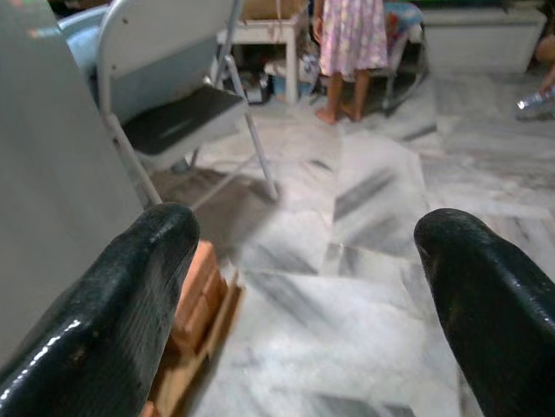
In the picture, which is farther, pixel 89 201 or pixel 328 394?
pixel 328 394

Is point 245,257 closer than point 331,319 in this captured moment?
No

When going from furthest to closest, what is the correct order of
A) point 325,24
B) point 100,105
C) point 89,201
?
1. point 325,24
2. point 100,105
3. point 89,201

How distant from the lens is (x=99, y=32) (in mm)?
614

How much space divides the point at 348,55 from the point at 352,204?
611 millimetres

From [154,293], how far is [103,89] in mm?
740

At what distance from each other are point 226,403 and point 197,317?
0.193 m

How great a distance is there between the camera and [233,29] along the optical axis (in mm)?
944

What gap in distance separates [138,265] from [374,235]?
1.067m

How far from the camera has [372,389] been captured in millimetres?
772

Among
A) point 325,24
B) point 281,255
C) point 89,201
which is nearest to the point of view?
point 89,201

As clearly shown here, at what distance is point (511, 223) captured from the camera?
1.077 meters

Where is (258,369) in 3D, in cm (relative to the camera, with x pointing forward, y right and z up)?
(81.7, -4.5, -37.0)

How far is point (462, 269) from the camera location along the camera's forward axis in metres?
0.080

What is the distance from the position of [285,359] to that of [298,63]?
4.402ft

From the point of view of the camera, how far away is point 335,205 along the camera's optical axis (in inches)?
46.72

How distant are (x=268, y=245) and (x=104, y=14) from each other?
70.7 centimetres

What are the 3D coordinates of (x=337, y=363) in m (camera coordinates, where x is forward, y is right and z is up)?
(0.817, 0.137, -0.356)

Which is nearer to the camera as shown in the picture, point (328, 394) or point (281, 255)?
point (328, 394)

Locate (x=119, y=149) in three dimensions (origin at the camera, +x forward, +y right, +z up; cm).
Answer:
(80.0, -35.9, 13.4)

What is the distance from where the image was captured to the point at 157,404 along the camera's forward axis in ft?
2.427

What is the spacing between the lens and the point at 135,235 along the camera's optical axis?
0.077 m

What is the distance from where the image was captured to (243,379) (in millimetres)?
801
